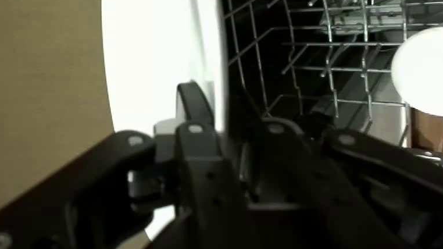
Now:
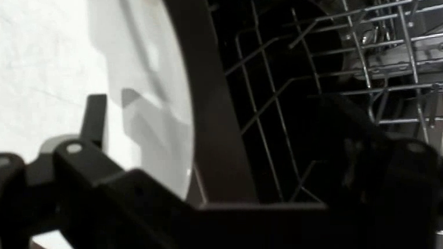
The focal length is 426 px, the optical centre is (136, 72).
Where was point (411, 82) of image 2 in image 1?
[362, 40]
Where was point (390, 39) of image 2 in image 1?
[355, 3]
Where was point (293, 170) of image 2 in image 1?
[262, 101]
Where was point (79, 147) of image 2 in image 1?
on the gripper
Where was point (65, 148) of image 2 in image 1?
on the gripper
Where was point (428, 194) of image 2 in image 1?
on the gripper
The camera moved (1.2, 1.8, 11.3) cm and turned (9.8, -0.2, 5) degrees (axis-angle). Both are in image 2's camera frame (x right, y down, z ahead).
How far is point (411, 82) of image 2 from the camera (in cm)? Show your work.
In image 1: (362, 40)
Lens distortion: small
Corrected for the turn = (362, 40) rotated by (-9.8, 0.2, -5) degrees = (363, 93)
Parallax in x = 363 - 411 = -48 px
Pixels from centre = 363 - 136 = 227 px
Depth = (focal length × move right - pixels from centre × move ahead) / parallax = (426 × 1.2 - 227 × 11.3) / (-48) = (511.2 - 2565.1) / (-48) = -2053.9 / (-48) = 42.8 cm
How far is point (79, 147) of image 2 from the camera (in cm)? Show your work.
In image 1: it moves with the camera, so can't triangulate
Estimated depth ≈ 11.9 cm
